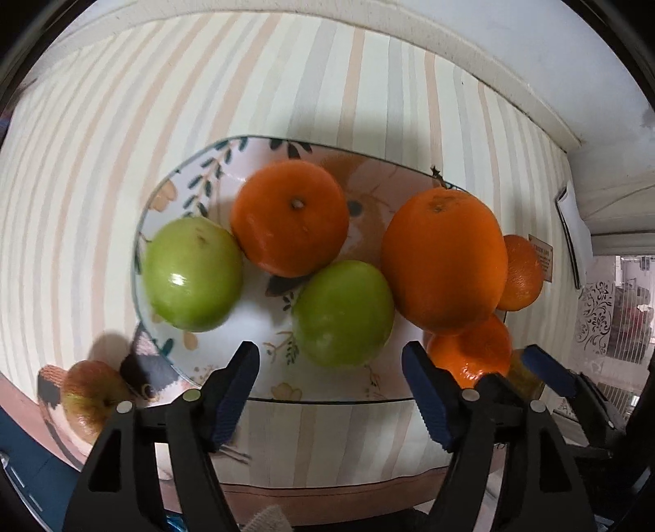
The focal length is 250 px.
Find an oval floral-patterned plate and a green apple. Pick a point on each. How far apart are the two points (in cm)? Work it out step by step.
Oval floral-patterned plate: pixel (203, 187), depth ≈ 13.7 cm
Green apple: pixel (344, 311), depth ≈ 11.4 cm
Gap across the image ≈ 11.2 cm
Depth gap = 13.7 - 11.4 = 2.3 cm
Distance = √(gap across the image² + depth gap²) = √(11.2² + 2.3²) = 11.4 cm
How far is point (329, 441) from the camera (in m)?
0.176
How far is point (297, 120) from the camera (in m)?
0.166
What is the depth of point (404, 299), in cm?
12.8
